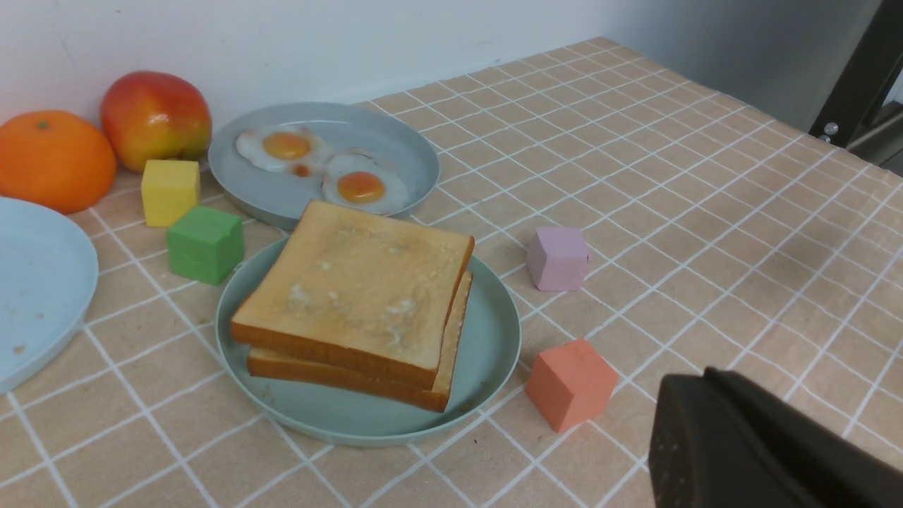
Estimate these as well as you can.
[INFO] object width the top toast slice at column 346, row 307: 110 mm
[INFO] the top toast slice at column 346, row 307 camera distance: 368 mm
